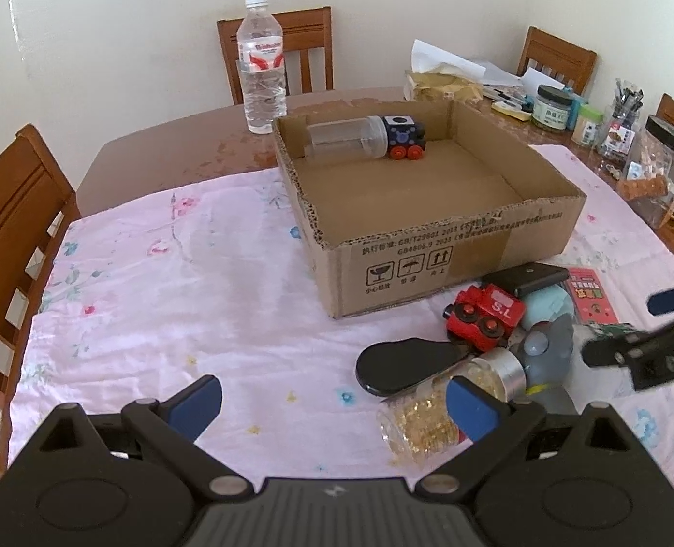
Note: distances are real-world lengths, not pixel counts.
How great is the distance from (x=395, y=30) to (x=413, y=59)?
0.827 meters

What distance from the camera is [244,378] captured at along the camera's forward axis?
9.45 inches

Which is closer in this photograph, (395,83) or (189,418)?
(189,418)

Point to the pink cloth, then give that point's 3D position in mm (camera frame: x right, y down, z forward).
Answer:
[154,298], at (-161, 21, 291)

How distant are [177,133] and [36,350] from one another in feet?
1.448

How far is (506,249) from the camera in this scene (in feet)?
0.913

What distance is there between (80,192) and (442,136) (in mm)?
553

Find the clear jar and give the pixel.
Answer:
[346,138]

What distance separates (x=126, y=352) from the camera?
25.2 cm

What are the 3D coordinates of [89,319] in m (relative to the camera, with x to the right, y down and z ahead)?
(-0.230, 0.039, 0.276)

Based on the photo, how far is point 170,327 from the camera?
269 millimetres

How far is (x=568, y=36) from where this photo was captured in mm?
996

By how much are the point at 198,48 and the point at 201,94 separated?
0.590 ft

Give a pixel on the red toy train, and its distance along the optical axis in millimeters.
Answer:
(483, 315), 248 millimeters

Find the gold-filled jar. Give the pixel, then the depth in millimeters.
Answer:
(435, 419), 180 millimeters

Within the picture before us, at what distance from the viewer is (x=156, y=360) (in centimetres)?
24.8

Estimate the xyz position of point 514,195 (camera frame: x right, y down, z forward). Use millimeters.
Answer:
(199, -90, 365)

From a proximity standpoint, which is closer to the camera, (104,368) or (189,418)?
(189,418)

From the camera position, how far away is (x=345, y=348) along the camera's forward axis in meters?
0.259

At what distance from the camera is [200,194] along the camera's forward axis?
0.399 meters

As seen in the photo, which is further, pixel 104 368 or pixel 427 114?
pixel 427 114
